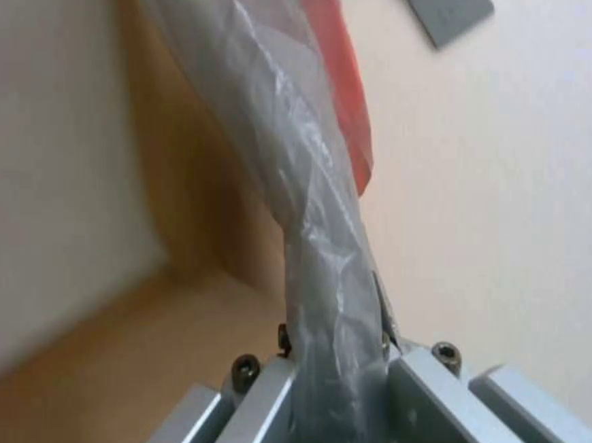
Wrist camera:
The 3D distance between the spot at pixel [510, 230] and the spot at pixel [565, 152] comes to 9.8 cm.
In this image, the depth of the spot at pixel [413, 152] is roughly 43.2 cm.
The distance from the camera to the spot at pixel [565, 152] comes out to 38.1 cm.
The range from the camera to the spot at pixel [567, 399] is 32.7 cm.
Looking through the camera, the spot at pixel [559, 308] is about 34.7 cm away.
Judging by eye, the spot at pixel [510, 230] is 37.8 cm from the camera.
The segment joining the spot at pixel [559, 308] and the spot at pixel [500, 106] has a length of 19.5 cm.
